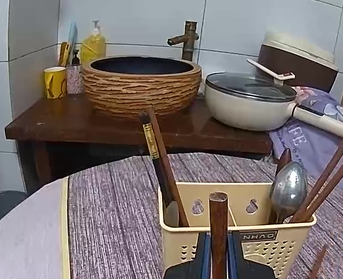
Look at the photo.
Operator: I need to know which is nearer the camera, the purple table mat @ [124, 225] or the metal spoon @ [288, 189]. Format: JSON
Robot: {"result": "metal spoon"}
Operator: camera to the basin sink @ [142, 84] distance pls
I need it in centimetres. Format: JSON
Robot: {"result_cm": 78.8}
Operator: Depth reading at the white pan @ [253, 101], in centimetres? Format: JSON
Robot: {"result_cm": 77.9}
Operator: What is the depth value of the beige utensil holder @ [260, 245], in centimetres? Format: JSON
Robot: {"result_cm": 24.7}
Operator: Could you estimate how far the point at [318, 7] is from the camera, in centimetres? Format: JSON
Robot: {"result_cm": 107.6}
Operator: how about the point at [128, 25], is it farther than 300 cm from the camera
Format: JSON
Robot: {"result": false}
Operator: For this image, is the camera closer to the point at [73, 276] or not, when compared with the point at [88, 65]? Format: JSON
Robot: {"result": true}
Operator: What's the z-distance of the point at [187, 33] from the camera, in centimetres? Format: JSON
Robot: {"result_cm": 105.7}
